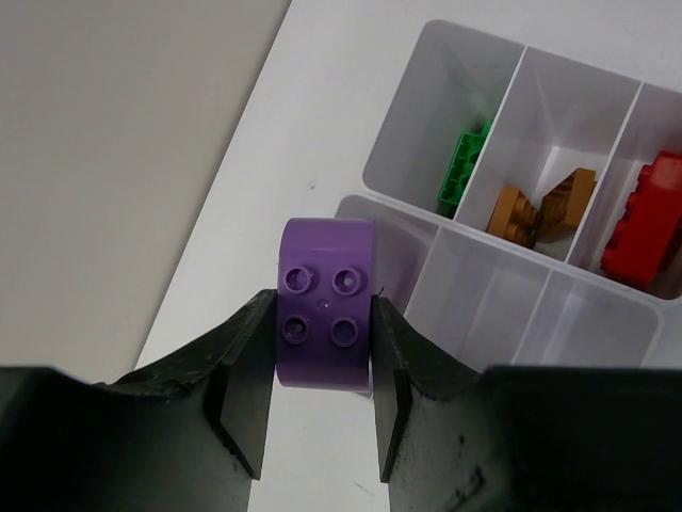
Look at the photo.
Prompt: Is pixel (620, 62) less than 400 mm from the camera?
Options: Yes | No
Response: Yes

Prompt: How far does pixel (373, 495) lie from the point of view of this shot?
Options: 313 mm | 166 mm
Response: 313 mm

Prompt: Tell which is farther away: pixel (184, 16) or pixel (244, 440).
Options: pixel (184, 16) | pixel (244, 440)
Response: pixel (184, 16)

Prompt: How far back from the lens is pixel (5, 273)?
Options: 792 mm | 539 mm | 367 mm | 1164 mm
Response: 367 mm

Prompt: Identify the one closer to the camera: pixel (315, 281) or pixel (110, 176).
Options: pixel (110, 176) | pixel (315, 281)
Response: pixel (315, 281)

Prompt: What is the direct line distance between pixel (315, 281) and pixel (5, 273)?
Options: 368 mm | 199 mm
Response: 368 mm

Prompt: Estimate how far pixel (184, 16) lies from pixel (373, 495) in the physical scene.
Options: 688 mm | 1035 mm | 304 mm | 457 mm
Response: 457 mm

